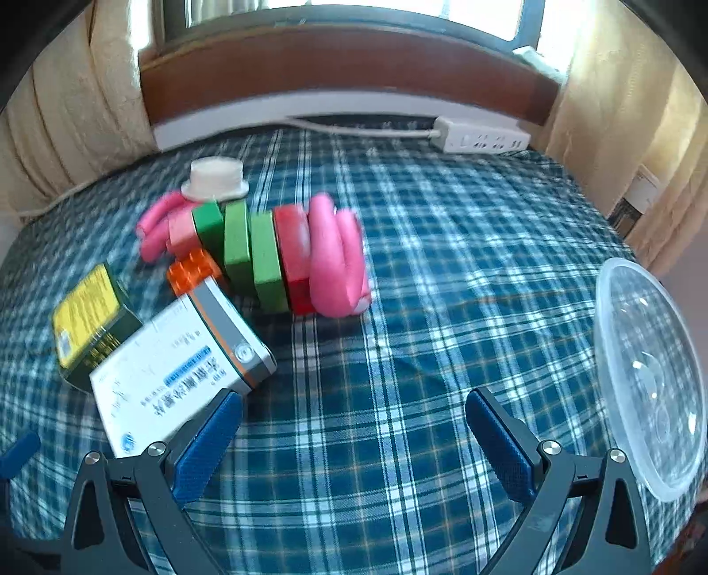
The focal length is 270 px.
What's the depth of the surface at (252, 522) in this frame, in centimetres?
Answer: About 9.0 centimetres.
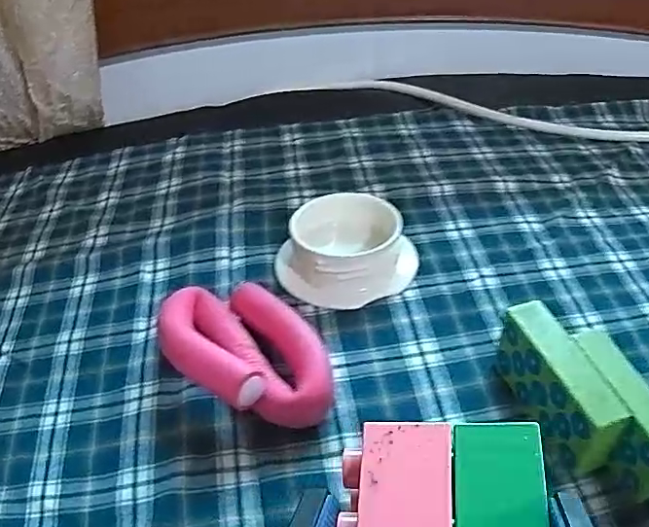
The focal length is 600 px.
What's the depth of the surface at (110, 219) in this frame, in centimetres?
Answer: About 32.2 centimetres.
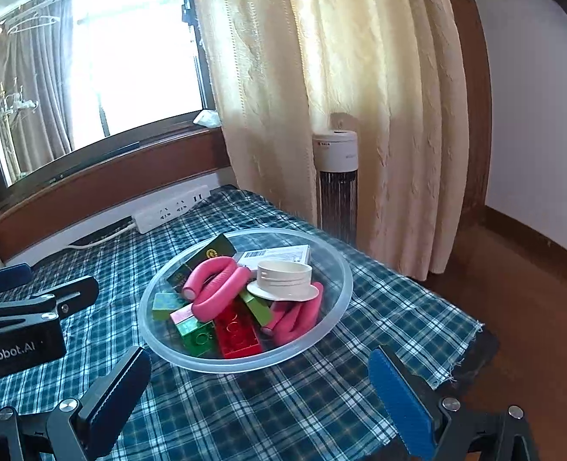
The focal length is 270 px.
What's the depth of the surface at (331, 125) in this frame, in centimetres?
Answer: About 78.0 centimetres.
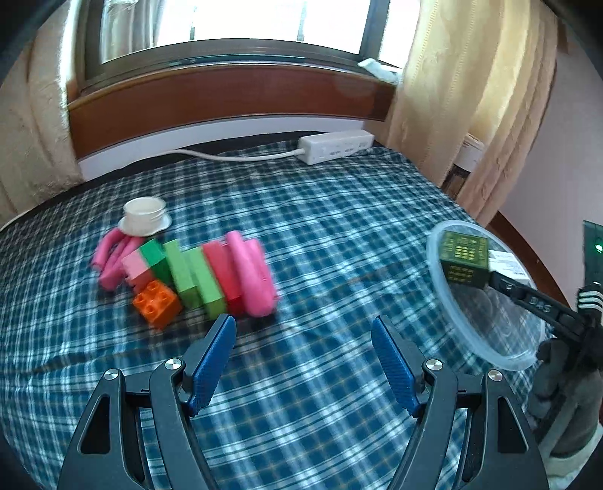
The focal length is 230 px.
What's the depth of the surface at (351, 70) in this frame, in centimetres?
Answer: About 41.4 centimetres.
